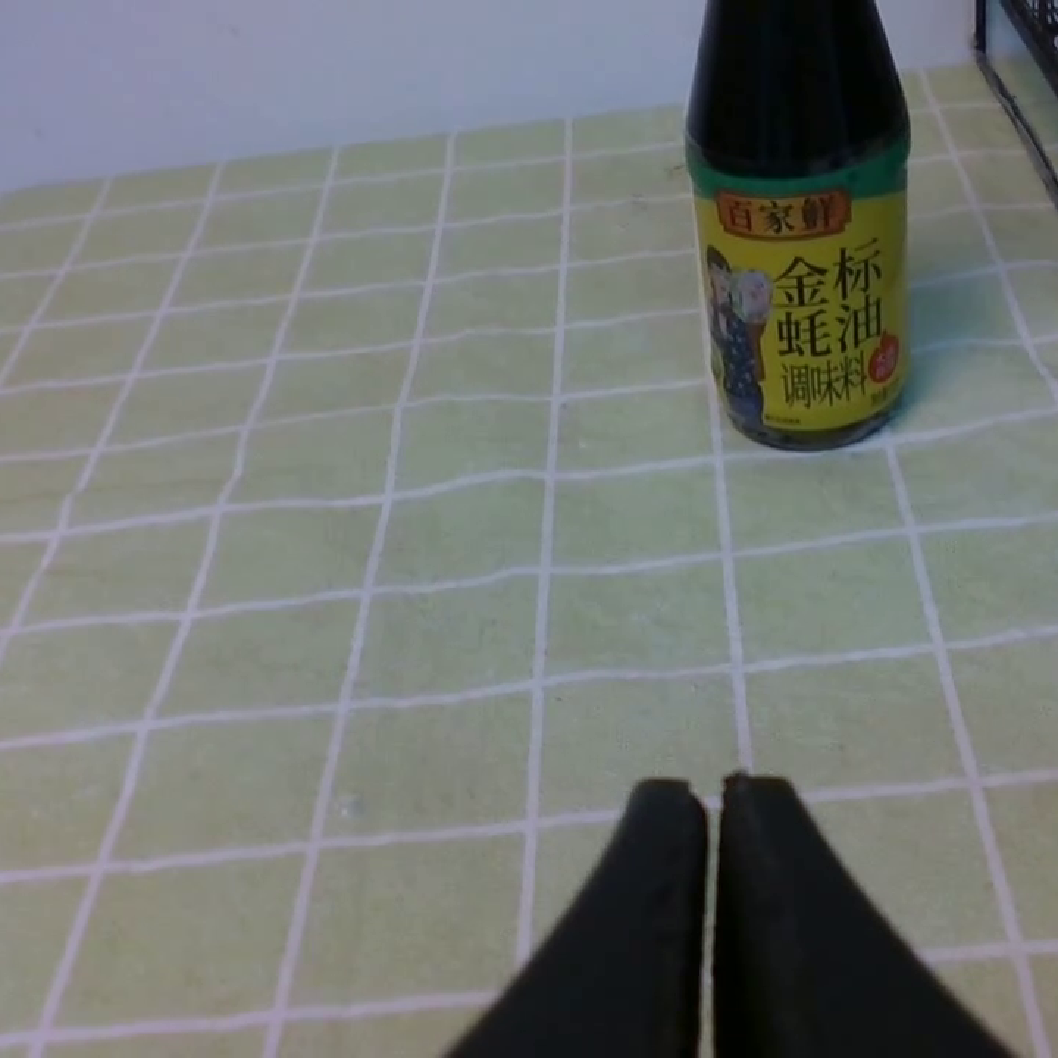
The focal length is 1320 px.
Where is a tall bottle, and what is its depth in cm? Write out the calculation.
Pixel: (797, 93)
Endpoints: (697, 224), (904, 224)
Apparent size = 904 − 697 = 207 px
True size ≈ 5.2 cm
Depth = focal length × true size / apparent size = 1320 × 5.2 / 207 = 33.2 cm
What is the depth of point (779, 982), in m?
0.082
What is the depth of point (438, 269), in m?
0.468
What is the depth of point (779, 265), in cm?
33.1
